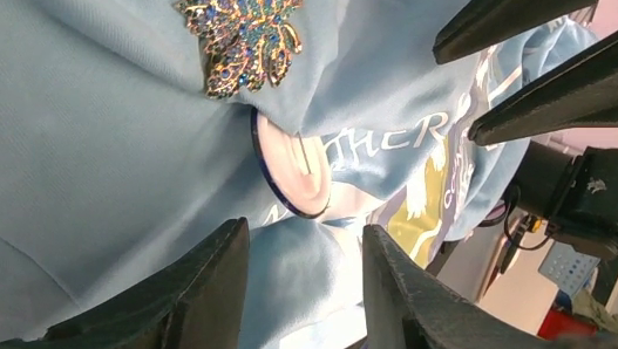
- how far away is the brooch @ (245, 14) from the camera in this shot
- 12.9 centimetres.
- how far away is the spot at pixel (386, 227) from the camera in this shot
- 28.2 centimetres.
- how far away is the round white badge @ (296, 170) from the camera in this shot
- 15.6 centimetres.
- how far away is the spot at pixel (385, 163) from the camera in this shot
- 19.9 centimetres.
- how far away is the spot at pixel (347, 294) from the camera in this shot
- 19.9 centimetres.
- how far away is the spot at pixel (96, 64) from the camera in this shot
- 10.6 centimetres.
